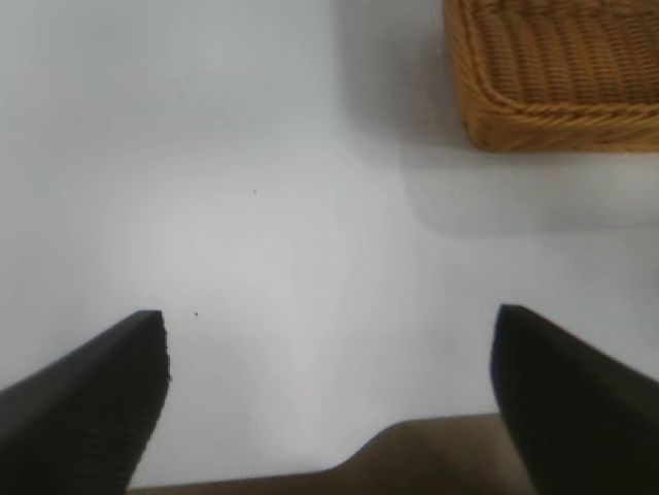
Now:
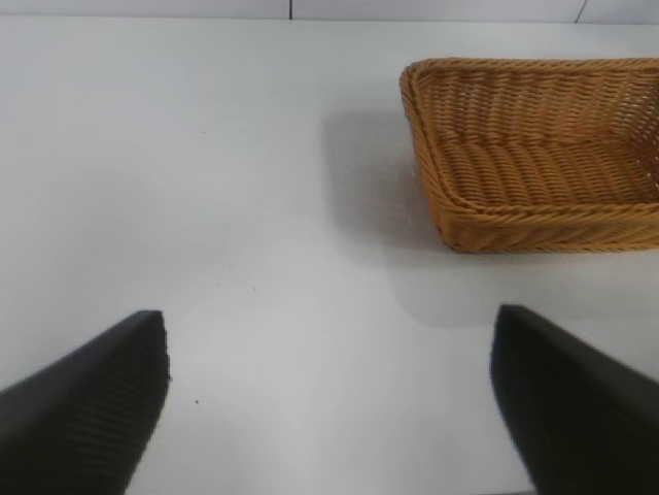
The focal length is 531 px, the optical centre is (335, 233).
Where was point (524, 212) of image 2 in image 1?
[571, 114]
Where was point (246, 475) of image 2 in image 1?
[249, 387]
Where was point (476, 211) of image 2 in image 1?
[514, 112]
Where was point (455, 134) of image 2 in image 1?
[495, 0]
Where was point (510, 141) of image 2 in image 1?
[557, 10]
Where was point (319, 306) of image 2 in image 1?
[327, 209]
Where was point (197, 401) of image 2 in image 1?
[195, 314]
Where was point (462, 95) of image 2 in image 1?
out of view
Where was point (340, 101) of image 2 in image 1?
out of view
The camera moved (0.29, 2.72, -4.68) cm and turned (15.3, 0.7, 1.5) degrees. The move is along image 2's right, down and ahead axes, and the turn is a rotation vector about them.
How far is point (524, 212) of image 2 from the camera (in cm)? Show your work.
Same point in image 1: (571, 114)
Lens distortion: small
Corrected for the turn = (571, 114) rotated by (-15.3, -0.7, -1.5) degrees = (556, 252)
Disparity in y = 252 − 212 = 40 px
Pixels from centre = 252 − 233 = 19 px
Depth = (focal length × move down − pixels from centre × move ahead) / disparity = (531 × 2.72 − 19 × (-4.68)) / 40 = (1444.32 − (-88.92)) / 40 = 1533.24 / 40 = 38.3 cm
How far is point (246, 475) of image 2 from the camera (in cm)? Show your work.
Same point in image 1: (249, 387)
Lens distortion: small
Corrected for the turn = (249, 387) rotated by (-15.3, -0.7, -1.5) degrees = (238, 561)
Disparity in y = 561 − 475 = 86 px
Pixels from centre = 561 − 233 = 328 px
Depth = (focal length × move down − pixels from centre × move ahead) / disparity = (531 × 2.72 − 328 × (-4.68)) / 86 = (1444.32 − (-1535.04)) / 86 = 2979.36 / 86 = 34.6 cm
